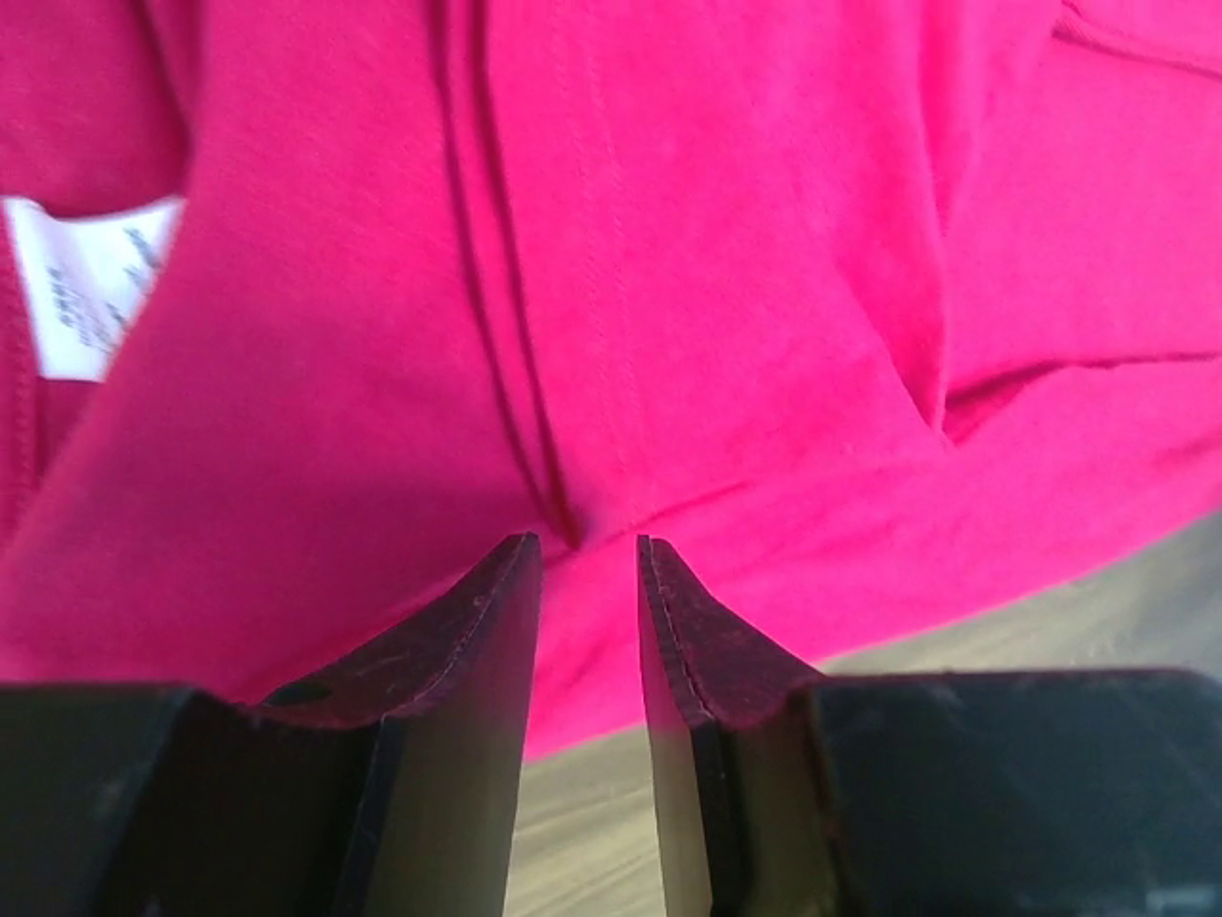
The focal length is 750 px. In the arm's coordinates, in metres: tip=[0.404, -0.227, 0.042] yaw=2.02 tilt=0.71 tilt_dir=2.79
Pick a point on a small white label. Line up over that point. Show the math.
Small white label: at (90, 268)
Spot straight below the gripper: (551, 519)
Error right in the image ≈ -0.070 m
Error up in the image ≈ 0.059 m
Image right, in the arm's axes = (cos(yaw), sin(yaw)) = (cos(2.02), sin(2.02)) = (-0.434, 0.901)
Image up, in the arm's axes = (-sin(yaw), cos(yaw)) = (-0.901, -0.434)
Move = error right · image right + error up · image up = -0.070 · (-0.434, 0.901) + 0.059 · (-0.901, -0.434) = (-0.023, -0.089) m
Goal = tip + move = (0.404, -0.227) + (-0.023, -0.089) = (0.381, -0.316) m
Distance to move = √((-0.023)² + (-0.089)²) = 0.092 m
Lined up before moving (within 0.02 m)? 0.092 ≥ 0.02, so no
